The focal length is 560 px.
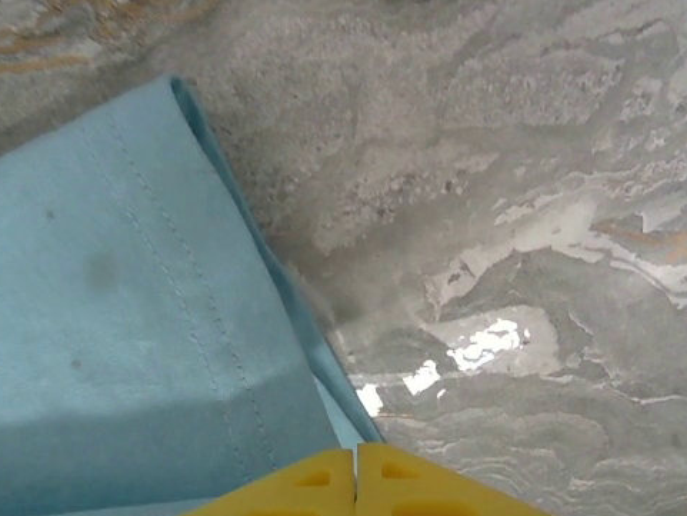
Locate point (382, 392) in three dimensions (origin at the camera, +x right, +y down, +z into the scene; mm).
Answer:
(10, 35, 144)

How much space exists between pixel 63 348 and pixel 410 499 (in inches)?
3.66

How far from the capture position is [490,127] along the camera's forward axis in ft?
0.426

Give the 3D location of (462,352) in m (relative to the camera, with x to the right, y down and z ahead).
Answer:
(0.031, 0.024, 0.143)

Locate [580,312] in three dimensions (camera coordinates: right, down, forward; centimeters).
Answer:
(6.1, 1.4, 14.3)

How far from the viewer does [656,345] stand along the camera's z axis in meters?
0.147

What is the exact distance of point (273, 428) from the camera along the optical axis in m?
0.127

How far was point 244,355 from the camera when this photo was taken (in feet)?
0.417

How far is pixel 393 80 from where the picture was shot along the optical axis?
4.96 inches

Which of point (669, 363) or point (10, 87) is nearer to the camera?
point (10, 87)

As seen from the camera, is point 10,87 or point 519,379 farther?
point 519,379

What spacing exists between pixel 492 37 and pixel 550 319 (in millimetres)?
71

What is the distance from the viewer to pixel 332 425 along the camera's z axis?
0.431 feet

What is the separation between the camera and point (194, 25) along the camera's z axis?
12.0 centimetres

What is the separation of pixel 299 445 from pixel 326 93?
0.080 m

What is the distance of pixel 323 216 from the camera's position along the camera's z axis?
13.2 cm

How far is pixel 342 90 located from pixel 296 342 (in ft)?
0.191

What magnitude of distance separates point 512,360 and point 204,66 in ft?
0.340

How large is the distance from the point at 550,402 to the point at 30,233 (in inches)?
5.30

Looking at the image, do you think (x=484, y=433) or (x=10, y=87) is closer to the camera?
(x=10, y=87)

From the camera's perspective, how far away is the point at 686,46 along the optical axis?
0.422ft
